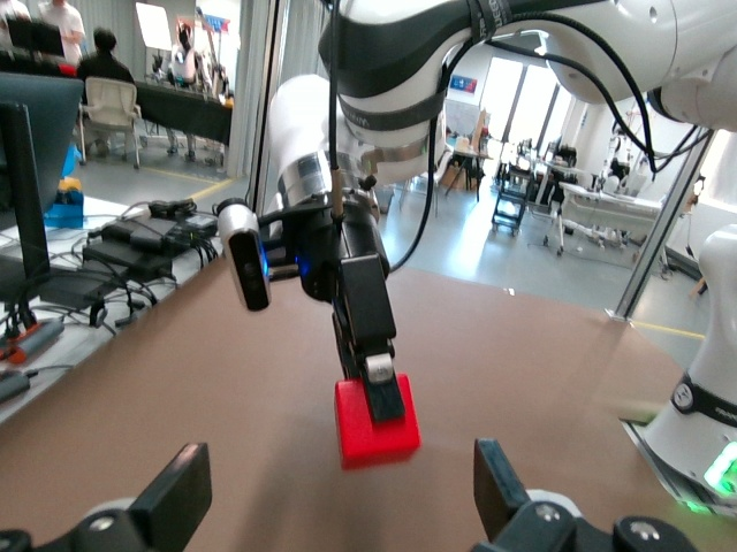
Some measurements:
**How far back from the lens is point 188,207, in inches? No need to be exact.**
51 inches

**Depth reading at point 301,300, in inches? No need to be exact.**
41 inches

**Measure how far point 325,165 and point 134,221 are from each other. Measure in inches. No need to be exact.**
35 inches

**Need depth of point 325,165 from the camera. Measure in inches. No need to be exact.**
17 inches

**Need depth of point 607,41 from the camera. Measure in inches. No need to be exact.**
15 inches

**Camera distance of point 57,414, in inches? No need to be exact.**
23 inches

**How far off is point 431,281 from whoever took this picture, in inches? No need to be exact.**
52 inches

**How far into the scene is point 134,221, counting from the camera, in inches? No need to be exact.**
44 inches

